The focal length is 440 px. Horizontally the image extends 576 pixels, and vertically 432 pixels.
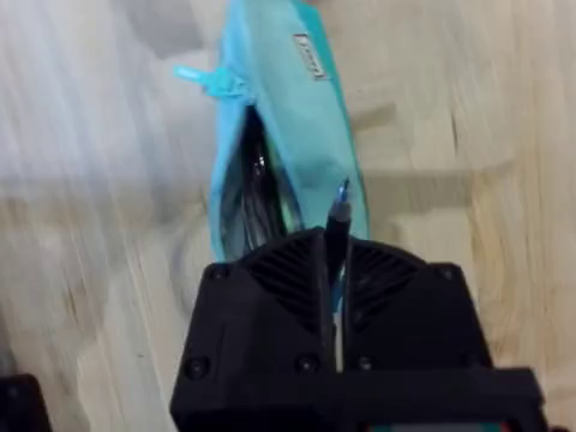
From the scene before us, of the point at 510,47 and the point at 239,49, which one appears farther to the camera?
the point at 510,47

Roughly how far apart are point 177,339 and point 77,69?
23.1 centimetres

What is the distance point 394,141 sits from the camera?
34.6 cm

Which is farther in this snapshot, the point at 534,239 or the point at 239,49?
the point at 534,239

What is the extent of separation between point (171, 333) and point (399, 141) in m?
0.25

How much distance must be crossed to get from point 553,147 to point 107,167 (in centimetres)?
36.1

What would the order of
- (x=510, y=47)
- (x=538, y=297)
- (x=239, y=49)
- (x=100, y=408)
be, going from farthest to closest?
(x=100, y=408), (x=538, y=297), (x=510, y=47), (x=239, y=49)

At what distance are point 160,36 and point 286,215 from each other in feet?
0.57

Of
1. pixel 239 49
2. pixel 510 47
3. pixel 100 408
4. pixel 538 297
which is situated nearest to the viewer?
pixel 239 49

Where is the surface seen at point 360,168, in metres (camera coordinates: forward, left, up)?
(0.352, -0.059, 0.038)

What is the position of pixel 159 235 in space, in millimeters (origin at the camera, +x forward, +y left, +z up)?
(372, 104, -16)

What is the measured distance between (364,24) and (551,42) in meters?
0.15

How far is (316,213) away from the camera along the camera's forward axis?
0.28 metres

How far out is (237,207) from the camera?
0.30m

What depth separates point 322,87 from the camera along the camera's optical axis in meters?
0.30

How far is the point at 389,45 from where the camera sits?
1.101 feet

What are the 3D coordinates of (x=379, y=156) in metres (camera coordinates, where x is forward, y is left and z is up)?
(0.349, -0.074, 0.048)

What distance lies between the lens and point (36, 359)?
0.40m

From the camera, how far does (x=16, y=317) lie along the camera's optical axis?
1.285 feet

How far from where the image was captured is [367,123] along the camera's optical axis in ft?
1.13

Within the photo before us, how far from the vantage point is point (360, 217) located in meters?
0.28

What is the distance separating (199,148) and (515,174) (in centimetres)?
25.7
